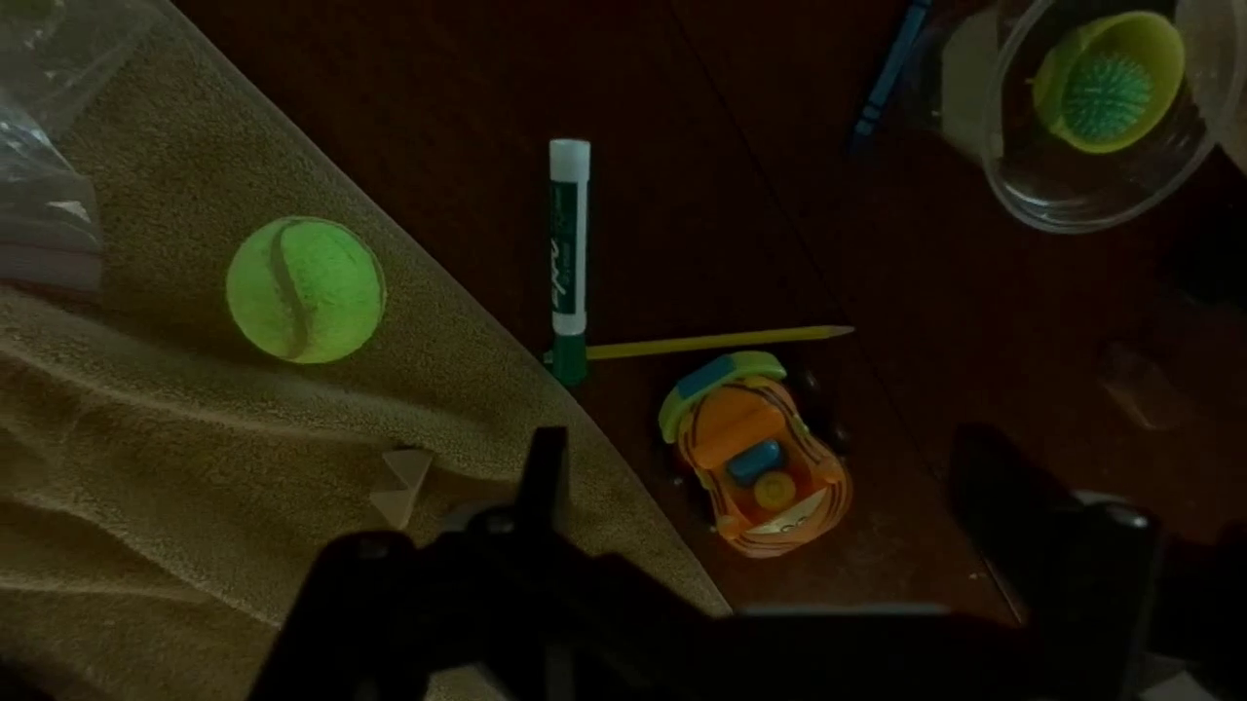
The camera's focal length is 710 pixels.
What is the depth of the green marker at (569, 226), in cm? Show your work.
Actual size ≈ 12.2 cm
Edges: (569, 139), (569, 386)
Size in the image = 386 - 139 = 247 px
Depth = focal length * actual size / size in the image = 710 * 12.2 / 247 = 35.1 cm
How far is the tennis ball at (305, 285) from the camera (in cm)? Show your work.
Actual size ≈ 6.1 cm
Edges: (305, 217), (305, 362)
Size in the image = 362 - 217 = 145 px
Depth = focal length * actual size / size in the image = 710 * 6.1 / 145 = 29.9 cm
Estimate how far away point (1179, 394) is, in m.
0.42
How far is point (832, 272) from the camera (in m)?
0.38
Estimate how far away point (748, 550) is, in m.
0.39
